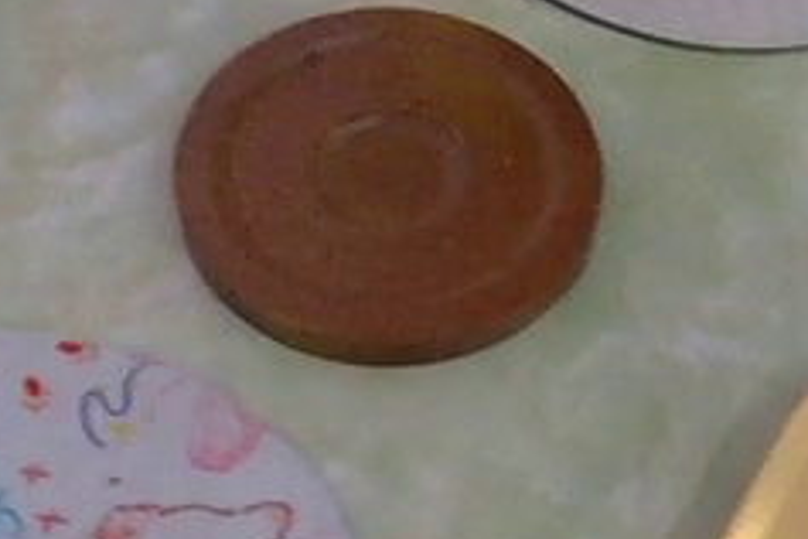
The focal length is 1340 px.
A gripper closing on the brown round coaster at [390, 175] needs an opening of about 4 in.
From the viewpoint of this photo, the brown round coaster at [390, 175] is 14 in away.
